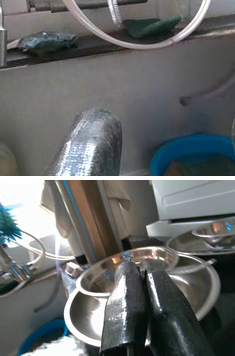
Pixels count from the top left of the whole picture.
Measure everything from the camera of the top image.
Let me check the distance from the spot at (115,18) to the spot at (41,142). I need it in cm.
The direct distance between the spot at (115,18) and the spot at (41,142) works out to 20.3 cm.
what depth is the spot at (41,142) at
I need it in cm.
In camera coordinates, the spot at (41,142) has a depth of 49.0 cm.
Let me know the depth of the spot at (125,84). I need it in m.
Looking through the camera, the spot at (125,84) is about 0.491 m away.
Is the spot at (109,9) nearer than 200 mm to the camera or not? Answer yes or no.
no
